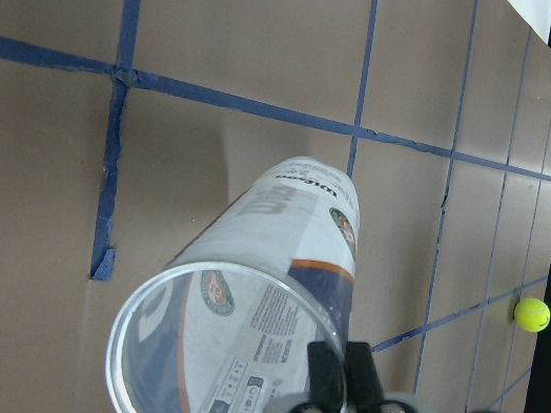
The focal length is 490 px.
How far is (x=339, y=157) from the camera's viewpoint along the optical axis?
0.445 m

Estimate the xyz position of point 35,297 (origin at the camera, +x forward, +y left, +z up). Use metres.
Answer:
(0.266, 0.127, -0.048)

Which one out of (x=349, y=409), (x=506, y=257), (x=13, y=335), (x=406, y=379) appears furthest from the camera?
(x=506, y=257)

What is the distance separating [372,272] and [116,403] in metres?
0.393

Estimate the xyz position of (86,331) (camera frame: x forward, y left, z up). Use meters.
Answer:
(0.291, 0.110, -0.073)

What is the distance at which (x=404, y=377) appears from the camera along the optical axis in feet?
2.089

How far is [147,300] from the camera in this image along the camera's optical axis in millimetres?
171

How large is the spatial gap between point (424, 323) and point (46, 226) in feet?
1.731

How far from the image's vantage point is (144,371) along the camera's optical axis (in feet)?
0.574

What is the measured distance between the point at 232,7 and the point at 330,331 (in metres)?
0.249

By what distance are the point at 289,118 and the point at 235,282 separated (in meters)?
0.210

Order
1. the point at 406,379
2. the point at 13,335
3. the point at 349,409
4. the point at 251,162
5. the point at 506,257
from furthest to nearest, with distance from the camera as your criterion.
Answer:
the point at 506,257, the point at 406,379, the point at 251,162, the point at 13,335, the point at 349,409

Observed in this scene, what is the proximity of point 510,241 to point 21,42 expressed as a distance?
871mm

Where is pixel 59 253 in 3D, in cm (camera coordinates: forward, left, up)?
(27.1, 11.7, -2.6)

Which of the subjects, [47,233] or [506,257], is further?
[506,257]

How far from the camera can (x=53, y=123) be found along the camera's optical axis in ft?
0.838

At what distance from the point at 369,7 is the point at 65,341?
14.35 inches

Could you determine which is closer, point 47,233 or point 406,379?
point 47,233

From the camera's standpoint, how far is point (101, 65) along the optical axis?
10.55 inches

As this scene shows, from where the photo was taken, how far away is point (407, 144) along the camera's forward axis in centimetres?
53.6

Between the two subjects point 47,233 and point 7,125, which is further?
point 47,233

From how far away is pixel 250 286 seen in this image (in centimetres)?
20.5

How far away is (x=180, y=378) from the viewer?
0.602ft
